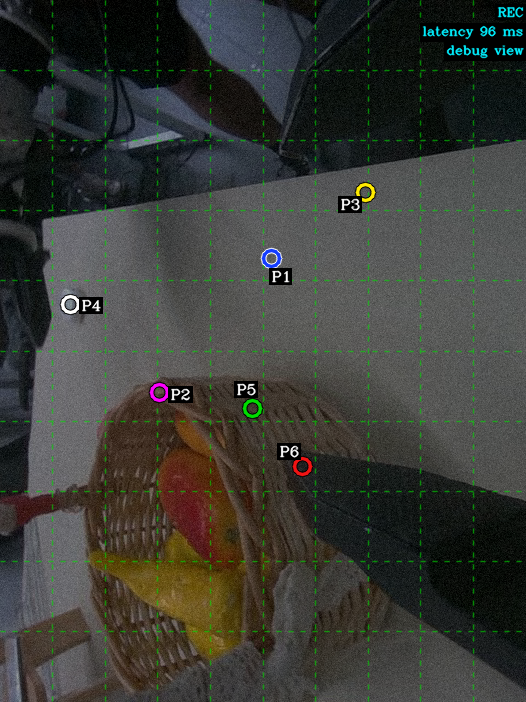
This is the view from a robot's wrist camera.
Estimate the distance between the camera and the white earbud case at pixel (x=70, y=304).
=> 61.4 cm
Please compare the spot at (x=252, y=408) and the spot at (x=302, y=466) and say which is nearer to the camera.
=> the spot at (x=302, y=466)
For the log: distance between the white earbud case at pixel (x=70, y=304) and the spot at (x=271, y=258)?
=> 40.8 cm
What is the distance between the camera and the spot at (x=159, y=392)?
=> 22.8 cm
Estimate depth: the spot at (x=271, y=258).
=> 31.9 cm
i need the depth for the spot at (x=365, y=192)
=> 26.0 cm
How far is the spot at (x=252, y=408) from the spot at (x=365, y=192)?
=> 14.8 cm
